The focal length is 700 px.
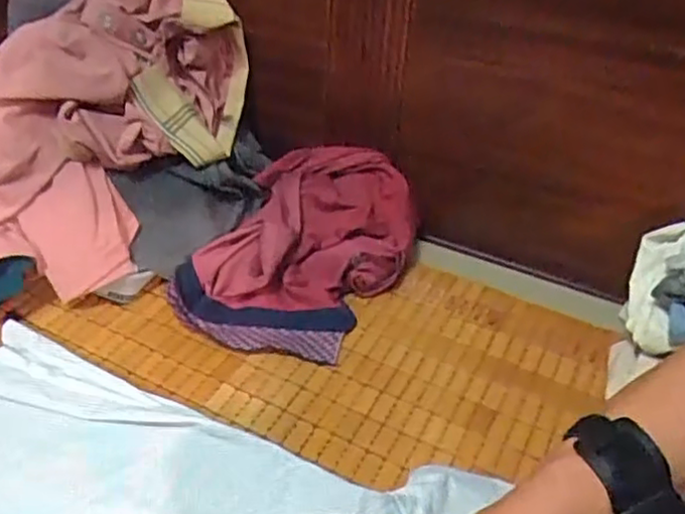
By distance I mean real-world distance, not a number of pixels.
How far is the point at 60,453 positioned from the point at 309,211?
350 mm

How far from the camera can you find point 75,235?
27.06 inches

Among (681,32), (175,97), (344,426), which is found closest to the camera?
(344,426)

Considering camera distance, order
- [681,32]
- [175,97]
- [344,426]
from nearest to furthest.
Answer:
[344,426], [681,32], [175,97]

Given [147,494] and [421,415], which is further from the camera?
[421,415]

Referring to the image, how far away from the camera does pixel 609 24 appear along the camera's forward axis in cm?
68.6

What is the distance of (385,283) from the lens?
0.758 meters

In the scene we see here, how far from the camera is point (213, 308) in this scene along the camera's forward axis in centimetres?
70.1

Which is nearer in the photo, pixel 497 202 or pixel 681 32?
pixel 681 32

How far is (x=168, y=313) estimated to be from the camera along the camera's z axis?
0.707m

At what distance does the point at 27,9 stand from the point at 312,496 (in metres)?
0.631

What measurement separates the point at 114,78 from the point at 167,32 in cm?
8.9

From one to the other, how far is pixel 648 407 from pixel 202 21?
0.610 metres

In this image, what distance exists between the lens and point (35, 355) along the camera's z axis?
62.2 cm

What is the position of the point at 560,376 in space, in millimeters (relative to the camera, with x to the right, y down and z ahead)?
(206, 113, 678)

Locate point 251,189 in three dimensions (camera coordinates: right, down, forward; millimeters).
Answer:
(-103, -75, 778)

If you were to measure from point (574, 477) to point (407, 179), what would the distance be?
0.511 metres

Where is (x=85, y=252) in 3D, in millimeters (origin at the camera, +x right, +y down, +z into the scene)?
(-260, -5, 690)

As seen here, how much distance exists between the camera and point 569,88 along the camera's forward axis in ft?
2.418

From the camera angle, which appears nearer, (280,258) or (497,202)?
(280,258)

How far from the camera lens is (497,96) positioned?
0.752 m

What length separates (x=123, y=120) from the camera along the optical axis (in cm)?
71.5

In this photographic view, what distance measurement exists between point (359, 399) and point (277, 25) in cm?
42.0
